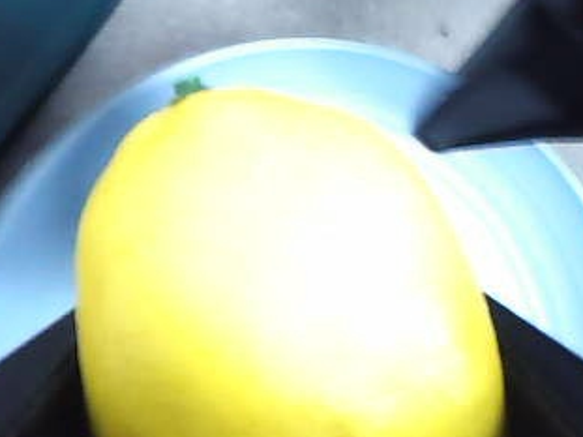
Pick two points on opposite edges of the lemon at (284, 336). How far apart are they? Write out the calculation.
Actual size ~ 4.7 cm
Endpoints: (79, 336), (493, 336)
Size in the image = 493 - 79 = 414 px
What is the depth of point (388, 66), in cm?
32.3
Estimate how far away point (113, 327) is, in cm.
9.1
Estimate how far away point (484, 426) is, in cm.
9.2
